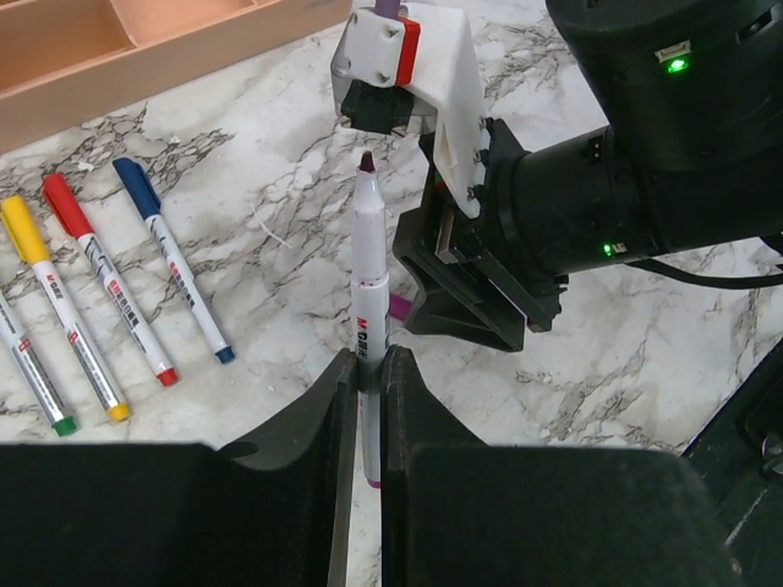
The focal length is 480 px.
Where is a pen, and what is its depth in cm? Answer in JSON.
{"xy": [17, 219], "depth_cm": 26.7}
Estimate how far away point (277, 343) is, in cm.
29.9
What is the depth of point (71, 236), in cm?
28.2
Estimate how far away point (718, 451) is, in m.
0.369
